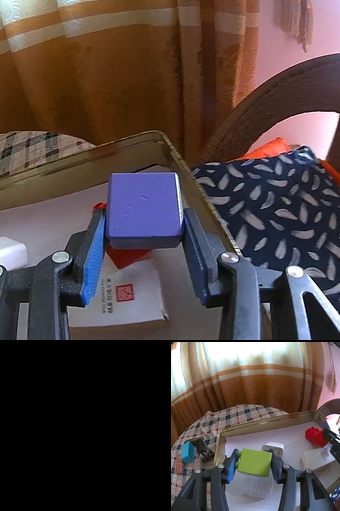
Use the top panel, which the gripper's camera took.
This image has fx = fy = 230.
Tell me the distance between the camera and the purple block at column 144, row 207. about 0.112 meters
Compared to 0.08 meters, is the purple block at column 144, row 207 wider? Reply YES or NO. NO
